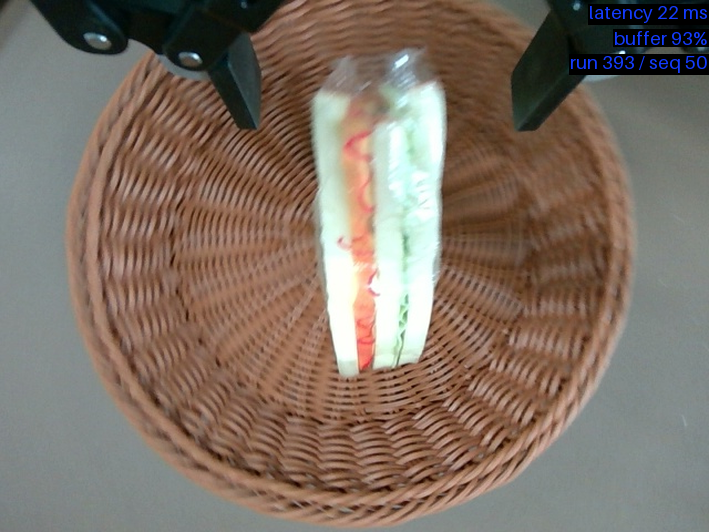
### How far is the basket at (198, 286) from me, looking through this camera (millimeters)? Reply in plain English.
About 261 mm from the camera.

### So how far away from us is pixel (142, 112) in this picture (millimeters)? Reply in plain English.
Maybe 237 mm.

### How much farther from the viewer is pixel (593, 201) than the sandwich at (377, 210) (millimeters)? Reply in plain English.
By about 62 mm.

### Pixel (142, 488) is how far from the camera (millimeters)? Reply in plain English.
260 mm.

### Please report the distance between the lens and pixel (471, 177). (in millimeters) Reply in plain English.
268 mm.

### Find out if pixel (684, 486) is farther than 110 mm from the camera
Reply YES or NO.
YES

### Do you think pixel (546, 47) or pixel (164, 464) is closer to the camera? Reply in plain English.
Should be pixel (546, 47).

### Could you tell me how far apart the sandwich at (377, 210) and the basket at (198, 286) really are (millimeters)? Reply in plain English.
Approximately 142 mm.

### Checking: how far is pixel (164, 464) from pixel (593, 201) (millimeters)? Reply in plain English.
Estimated: 293 mm.

